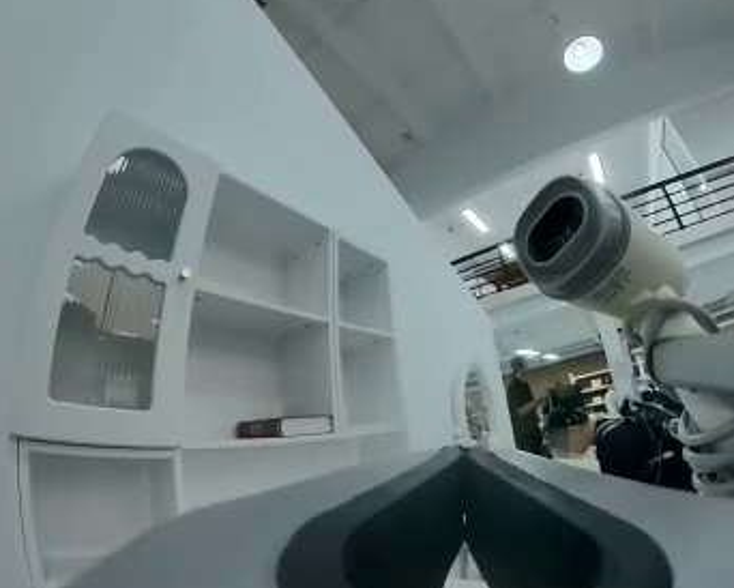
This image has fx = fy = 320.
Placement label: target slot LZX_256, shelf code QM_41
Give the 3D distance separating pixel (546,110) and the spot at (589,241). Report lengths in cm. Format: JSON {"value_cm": 529}
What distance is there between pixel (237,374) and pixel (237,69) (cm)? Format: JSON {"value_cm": 120}
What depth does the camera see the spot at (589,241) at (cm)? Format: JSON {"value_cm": 13}
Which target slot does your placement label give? LZX_256
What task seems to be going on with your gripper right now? Unclear; the gripper isn't visibly holding anything.
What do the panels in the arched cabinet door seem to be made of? They seem to be made of ribbed glass.
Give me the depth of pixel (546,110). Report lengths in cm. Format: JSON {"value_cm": 393}
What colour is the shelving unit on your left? The shelving unit is white.
